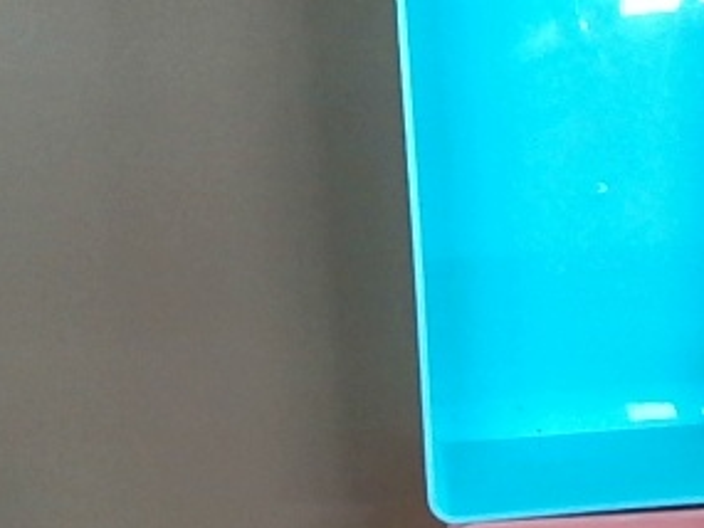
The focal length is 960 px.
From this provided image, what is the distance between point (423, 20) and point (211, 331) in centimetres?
22.5

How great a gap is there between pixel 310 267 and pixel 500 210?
0.12 metres

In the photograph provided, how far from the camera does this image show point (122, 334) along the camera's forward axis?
58.8 cm

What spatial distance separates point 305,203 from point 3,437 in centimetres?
24.3

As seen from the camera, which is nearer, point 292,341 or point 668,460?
point 668,460

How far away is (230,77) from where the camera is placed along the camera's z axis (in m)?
0.57

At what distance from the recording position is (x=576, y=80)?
0.57m

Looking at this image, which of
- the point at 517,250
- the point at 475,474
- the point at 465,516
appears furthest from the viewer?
the point at 517,250

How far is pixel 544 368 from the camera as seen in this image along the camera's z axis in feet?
1.95

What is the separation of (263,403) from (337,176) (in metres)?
0.15

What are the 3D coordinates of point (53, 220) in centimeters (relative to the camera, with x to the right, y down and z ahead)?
(-18.3, -2.6, 57.9)

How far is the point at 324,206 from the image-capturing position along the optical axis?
581 mm

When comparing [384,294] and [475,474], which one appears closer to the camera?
[475,474]

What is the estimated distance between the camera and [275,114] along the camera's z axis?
57.4 centimetres

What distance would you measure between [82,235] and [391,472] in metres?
0.24

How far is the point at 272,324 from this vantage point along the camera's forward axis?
58.9cm

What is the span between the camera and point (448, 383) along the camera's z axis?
594 mm

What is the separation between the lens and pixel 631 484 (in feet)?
1.71

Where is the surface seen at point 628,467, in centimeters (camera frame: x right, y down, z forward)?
(15.7, 11.6, 54.3)

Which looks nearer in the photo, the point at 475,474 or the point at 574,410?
the point at 475,474

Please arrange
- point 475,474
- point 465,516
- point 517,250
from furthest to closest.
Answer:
1. point 517,250
2. point 475,474
3. point 465,516

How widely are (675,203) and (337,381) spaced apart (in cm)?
23.1

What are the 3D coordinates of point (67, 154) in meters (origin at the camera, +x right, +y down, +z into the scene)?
(-0.171, -0.066, 0.574)
